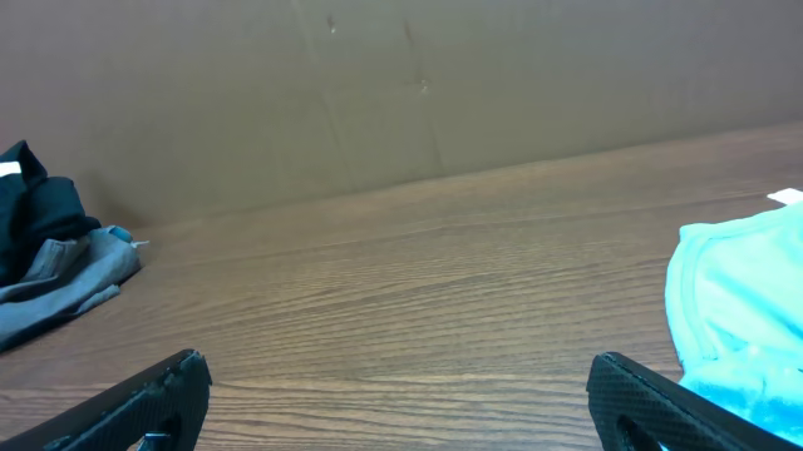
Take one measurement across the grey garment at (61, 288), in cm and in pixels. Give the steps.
Real size: about 9.9 cm
Opposite edges: (41, 247), (75, 315)
Apparent size = sqrt((75 - 41)^2 + (315 - 247)^2) = 76 px
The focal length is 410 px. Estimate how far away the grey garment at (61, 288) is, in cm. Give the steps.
Depth = focal length * real size / apparent size = 410 * 9.9 / 76 = 53.4 cm
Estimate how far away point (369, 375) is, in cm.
33.1
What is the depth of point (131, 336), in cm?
46.7
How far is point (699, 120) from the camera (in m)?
0.541
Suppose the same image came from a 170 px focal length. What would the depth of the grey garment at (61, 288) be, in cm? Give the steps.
Depth = focal length * real size / apparent size = 170 * 9.9 / 76 = 22.1 cm
